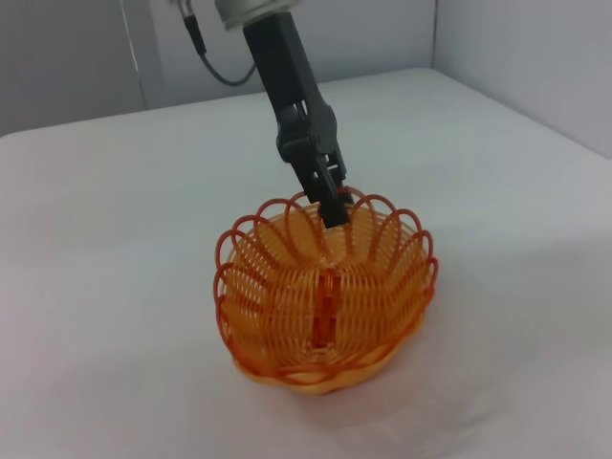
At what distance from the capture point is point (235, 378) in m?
0.337

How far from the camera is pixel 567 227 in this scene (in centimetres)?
45.1

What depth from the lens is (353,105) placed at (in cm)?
72.8

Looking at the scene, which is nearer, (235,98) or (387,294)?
(387,294)

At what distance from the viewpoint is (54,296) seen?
1.375ft

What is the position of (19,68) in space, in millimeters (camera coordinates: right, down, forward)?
(-382, -212, 762)

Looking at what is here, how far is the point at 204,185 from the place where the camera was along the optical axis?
0.559 meters

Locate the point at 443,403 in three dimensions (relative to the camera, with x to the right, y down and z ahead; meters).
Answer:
(0.070, 0.092, 0.310)

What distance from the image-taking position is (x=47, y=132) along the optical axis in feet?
2.348

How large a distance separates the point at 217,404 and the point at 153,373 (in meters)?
0.050

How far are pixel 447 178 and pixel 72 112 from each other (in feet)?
1.811

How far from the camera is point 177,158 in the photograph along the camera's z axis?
2.036 ft

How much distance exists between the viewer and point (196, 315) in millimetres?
390

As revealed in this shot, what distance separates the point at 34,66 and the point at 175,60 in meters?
0.183

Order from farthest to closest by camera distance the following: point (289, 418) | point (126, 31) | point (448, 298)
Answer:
point (126, 31)
point (448, 298)
point (289, 418)

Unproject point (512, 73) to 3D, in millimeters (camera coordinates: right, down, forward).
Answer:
(232, -184, 680)

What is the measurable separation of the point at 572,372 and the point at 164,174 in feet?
1.372

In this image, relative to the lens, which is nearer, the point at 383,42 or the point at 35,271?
the point at 35,271

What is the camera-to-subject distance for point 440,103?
0.709m

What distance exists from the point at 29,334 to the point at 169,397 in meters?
0.124

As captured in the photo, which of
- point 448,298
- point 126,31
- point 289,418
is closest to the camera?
point 289,418

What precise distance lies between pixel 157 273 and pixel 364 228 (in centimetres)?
16.1

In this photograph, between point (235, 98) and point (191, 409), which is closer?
point (191, 409)
